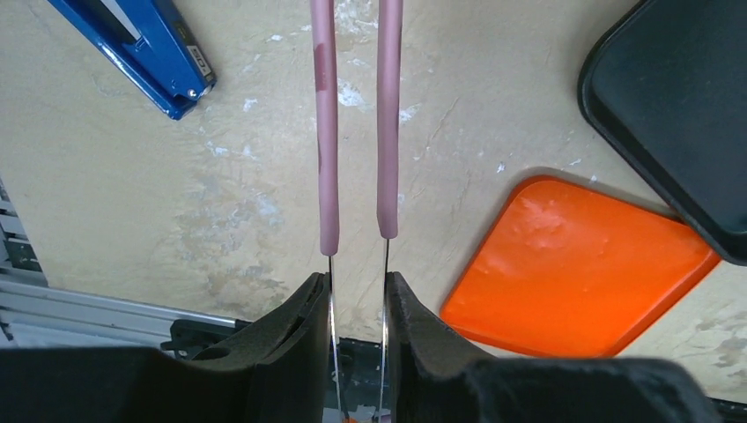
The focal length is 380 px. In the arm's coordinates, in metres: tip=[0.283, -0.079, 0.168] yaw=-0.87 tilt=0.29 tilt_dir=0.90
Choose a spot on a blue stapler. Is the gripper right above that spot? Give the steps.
Blue stapler: at (136, 30)
Where the gripper would land: (380, 140)
Error right in the picture ≈ -0.148 m
Error up in the picture ≈ 0.076 m
Picture right, in the arm's axes = (cos(yaw), sin(yaw)) = (cos(-0.87), sin(-0.87)) = (0.645, -0.764)
Picture up, in the arm's axes = (-sin(yaw), cos(yaw)) = (0.764, 0.645)
Move = error right × picture right + error up × picture up = -0.148 × (0.645, -0.764) + 0.076 × (0.764, 0.645) = (-0.037, 0.162) m
New position = tip + move = (0.283, -0.079) + (-0.037, 0.162) = (0.246, 0.083) m
Distance to move = √((-0.037)² + 0.162²) = 0.166 m
Lined up (within 0.02 m)? 0.166 ≥ 0.02, so no
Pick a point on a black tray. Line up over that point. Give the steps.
Black tray: at (662, 81)
Where the gripper would land: (380, 140)
Error right in the picture ≈ 0.185 m
Error up in the picture ≈ 0.048 m
Picture right, in the arm's axes = (cos(yaw), sin(yaw)) = (cos(-0.87), sin(-0.87)) = (0.645, -0.764)
Picture up, in the arm's axes = (-sin(yaw), cos(yaw)) = (0.764, 0.645)
Move = error right × picture right + error up × picture up = 0.185 × (0.645, -0.764) + 0.048 × (0.764, 0.645) = (0.156, -0.110) m
New position = tip + move = (0.283, -0.079) + (0.156, -0.110) = (0.439, -0.189) m
Distance to move = √(0.156² + (-0.110)²) = 0.191 m
Lined up to begin with (within 0.02 m)? 0.191 ≥ 0.02, so no
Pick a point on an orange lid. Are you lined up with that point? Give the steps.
Orange lid: at (584, 266)
Where the gripper would land: (380, 140)
Error right in the picture ≈ 0.180 m
Error up in the picture ≈ -0.110 m
Picture right, in the arm's axes = (cos(yaw), sin(yaw)) = (cos(-0.87), sin(-0.87)) = (0.645, -0.764)
Picture up, in the arm's axes = (-sin(yaw), cos(yaw)) = (0.764, 0.645)
Move = error right × picture right + error up × picture up = 0.180 × (0.645, -0.764) + (-0.110) × (0.764, 0.645) = (0.032, -0.208) m
New position = tip + move = (0.283, -0.079) + (0.032, -0.208) = (0.315, -0.287) m
Distance to move = √(0.032² + (-0.208)²) = 0.210 m
Lined up (within 0.02 m)? 0.210 ≥ 0.02, so no
